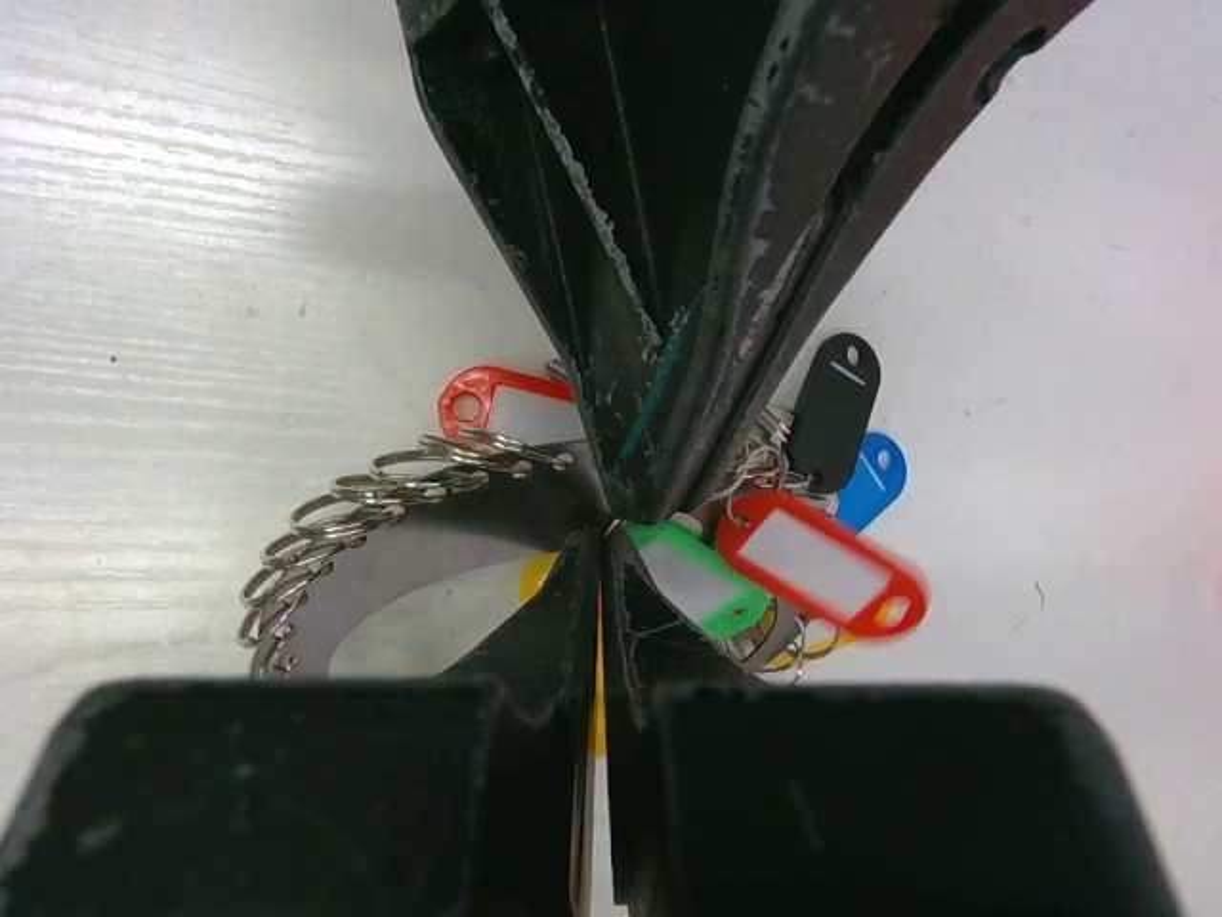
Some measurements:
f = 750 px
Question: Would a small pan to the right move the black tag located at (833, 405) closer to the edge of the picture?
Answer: no

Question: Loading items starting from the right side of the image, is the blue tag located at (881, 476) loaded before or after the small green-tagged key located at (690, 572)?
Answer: before

